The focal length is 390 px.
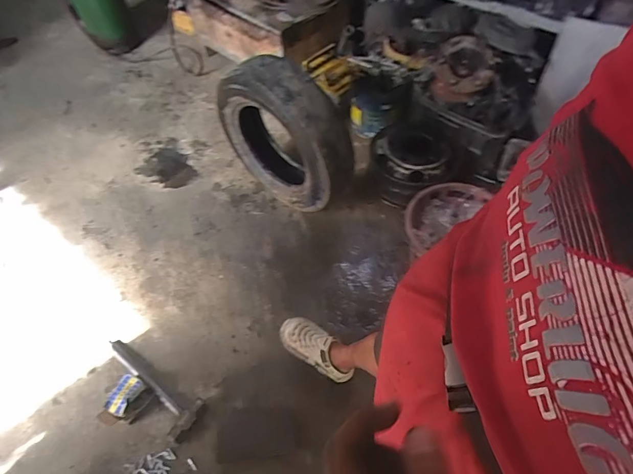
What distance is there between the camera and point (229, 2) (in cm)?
192.5

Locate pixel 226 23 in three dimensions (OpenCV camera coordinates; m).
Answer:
(-0.456, -1.079, 1.959)

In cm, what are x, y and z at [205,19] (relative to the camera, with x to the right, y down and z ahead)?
(-57.1, -111.9, 198.9)

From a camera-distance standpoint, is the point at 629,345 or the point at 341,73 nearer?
the point at 629,345

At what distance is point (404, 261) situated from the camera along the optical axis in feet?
5.378

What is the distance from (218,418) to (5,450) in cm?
67.2

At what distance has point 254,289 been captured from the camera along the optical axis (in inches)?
62.36

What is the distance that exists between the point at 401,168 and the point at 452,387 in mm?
1482

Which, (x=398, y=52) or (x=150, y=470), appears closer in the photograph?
(x=150, y=470)

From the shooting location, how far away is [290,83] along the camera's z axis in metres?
1.315

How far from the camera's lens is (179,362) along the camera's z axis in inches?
55.40

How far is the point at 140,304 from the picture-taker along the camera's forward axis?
1.517 metres

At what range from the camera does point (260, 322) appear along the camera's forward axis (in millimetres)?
1484

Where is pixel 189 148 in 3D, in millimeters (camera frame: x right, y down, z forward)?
(-636, -443, 1947)

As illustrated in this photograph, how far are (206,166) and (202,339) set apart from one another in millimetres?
854

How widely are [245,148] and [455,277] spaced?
1.495 m

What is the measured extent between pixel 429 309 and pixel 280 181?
4.638ft

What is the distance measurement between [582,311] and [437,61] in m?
1.824

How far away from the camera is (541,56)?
1804 millimetres

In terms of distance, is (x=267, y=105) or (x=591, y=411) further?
(x=267, y=105)

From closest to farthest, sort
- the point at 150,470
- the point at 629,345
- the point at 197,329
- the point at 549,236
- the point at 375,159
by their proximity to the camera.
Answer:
the point at 629,345
the point at 549,236
the point at 150,470
the point at 197,329
the point at 375,159

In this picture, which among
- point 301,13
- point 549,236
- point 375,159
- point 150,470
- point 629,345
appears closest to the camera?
point 629,345

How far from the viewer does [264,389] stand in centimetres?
134.5
